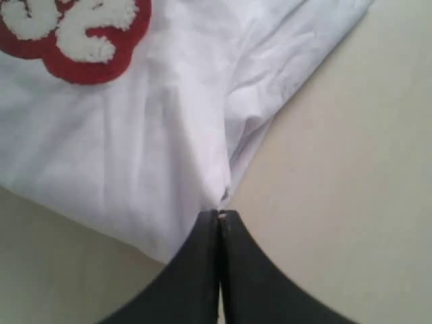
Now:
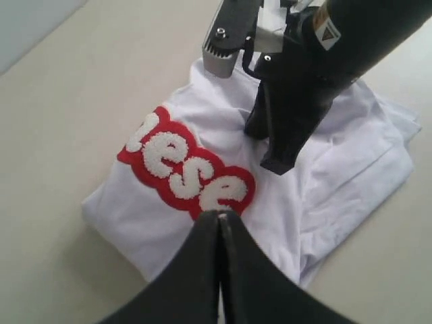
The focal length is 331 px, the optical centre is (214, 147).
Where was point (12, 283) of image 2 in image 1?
out of view
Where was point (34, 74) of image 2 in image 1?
out of view
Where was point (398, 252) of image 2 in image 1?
[347, 214]
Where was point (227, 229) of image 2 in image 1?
on the gripper
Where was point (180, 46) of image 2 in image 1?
out of view
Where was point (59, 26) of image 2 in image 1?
out of view
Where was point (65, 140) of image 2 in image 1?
out of view
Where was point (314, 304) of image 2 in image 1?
on the gripper
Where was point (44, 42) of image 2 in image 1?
out of view
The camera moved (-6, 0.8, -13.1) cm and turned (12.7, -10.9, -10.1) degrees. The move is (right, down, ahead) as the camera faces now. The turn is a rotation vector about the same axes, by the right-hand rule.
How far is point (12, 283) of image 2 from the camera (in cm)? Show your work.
Match in image 1: out of view, so can't triangulate
Depth ≈ 32.1 cm
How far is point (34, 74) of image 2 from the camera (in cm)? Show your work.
Match in image 1: out of view, so can't triangulate
Depth ≈ 41.6 cm
